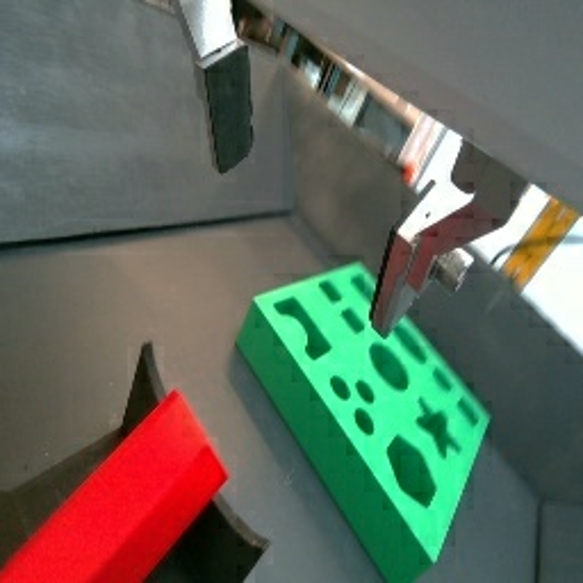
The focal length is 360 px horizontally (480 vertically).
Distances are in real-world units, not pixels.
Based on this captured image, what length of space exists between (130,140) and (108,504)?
326mm

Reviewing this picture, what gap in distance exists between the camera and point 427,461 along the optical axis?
337 mm

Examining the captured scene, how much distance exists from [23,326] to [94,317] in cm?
5.2

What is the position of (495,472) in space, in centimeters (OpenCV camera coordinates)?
(28.2, 18.2, 47.1)

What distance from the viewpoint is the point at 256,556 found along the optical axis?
0.191 metres

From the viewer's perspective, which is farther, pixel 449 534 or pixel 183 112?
pixel 183 112

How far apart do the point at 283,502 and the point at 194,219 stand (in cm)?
28.9

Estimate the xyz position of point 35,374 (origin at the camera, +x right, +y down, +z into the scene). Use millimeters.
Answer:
(-184, 46, 260)

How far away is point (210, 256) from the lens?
451mm

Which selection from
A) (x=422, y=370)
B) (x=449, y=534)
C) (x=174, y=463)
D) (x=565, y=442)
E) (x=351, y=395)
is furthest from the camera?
(x=565, y=442)

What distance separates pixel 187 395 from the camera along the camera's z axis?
1.033 feet

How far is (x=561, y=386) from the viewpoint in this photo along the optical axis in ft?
1.517

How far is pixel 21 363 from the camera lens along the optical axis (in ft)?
0.853

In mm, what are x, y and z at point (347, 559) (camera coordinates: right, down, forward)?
(52, 168, 294)

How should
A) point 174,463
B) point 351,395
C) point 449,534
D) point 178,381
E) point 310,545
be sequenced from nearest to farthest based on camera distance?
point 174,463
point 310,545
point 178,381
point 351,395
point 449,534

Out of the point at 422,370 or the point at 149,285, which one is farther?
the point at 422,370

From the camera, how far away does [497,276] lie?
0.497 metres

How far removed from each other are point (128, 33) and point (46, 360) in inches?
11.76

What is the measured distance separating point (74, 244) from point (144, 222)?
80 millimetres

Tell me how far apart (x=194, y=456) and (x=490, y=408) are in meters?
0.475

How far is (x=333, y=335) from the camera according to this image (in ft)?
1.262

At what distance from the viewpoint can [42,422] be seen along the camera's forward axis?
0.244 meters
